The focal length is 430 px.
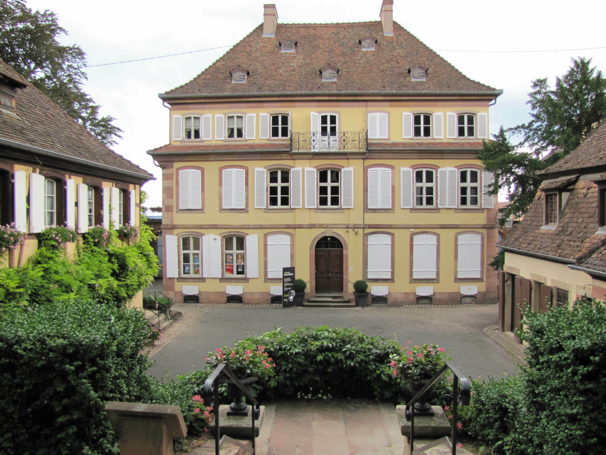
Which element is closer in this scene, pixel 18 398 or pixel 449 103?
pixel 18 398

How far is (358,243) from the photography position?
20344 mm

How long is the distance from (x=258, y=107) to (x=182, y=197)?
18.4ft

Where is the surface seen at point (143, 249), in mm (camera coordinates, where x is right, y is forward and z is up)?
(-5247, 14188, -723)

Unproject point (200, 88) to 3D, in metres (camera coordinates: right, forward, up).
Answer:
(-4.96, 20.98, 6.72)

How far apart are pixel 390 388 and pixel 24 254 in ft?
26.3

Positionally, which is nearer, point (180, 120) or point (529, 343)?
point (529, 343)

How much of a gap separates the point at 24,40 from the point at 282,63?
11963 millimetres

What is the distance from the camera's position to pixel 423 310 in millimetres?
18859

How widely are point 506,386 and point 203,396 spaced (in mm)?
4074

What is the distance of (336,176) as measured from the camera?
20.6 metres

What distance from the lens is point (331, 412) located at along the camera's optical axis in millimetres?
6574

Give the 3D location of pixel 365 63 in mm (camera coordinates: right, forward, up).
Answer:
(3127, 21688, 8233)

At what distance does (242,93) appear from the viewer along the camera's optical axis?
2036 centimetres

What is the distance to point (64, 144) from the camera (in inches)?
453

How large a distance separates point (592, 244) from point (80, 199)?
501 inches

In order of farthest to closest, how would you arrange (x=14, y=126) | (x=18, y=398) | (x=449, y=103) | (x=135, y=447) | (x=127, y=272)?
(x=449, y=103) > (x=127, y=272) > (x=14, y=126) > (x=18, y=398) > (x=135, y=447)

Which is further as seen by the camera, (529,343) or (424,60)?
(424,60)

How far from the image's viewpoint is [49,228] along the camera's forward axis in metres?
10.2

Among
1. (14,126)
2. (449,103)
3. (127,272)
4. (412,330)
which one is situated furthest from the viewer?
(449,103)

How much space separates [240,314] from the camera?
1797 cm

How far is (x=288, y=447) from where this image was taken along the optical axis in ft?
18.1

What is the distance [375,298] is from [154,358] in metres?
11.1
